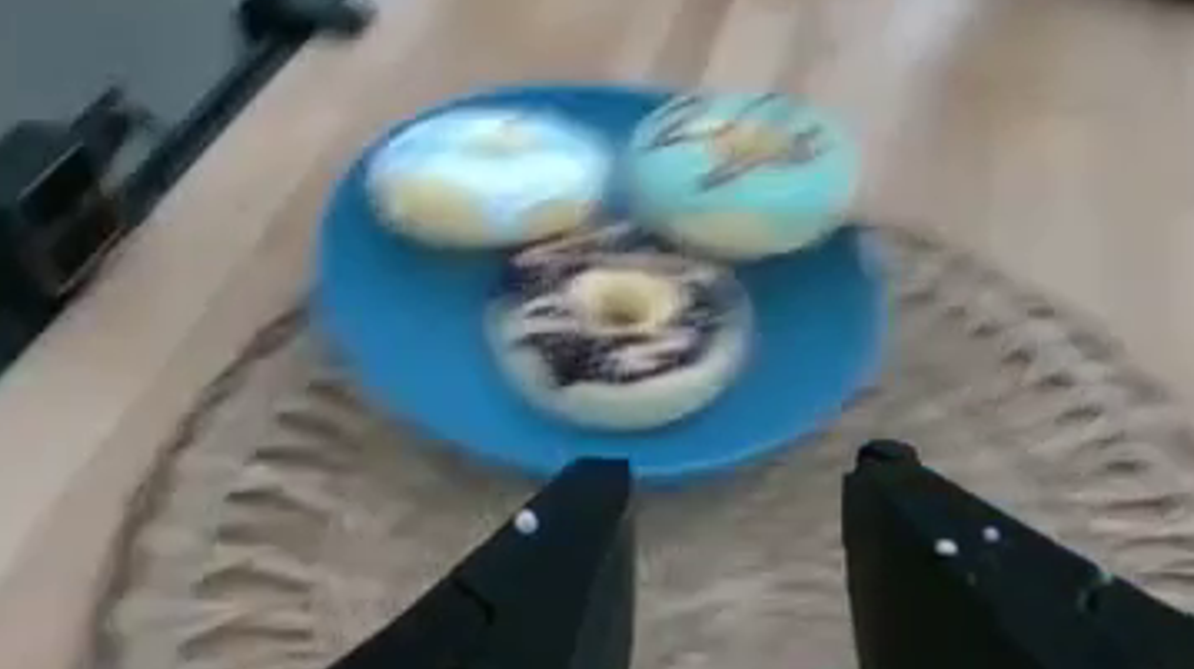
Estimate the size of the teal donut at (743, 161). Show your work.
Actual size ~ 8.0 cm
Edge pixels: (626, 176), (856, 176)
Apparent size = 856 - 626 = 230 px
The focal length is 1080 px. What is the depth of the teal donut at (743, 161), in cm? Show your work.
Depth = focal length * actual size / apparent size = 1080 * 8.0 / 230 = 37.6 cm
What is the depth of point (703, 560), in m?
0.330
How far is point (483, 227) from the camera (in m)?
0.357
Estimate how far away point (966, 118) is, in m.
0.526
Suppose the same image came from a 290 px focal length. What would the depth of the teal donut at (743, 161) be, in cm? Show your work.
Depth = focal length * actual size / apparent size = 290 * 8.0 / 230 = 10.1 cm
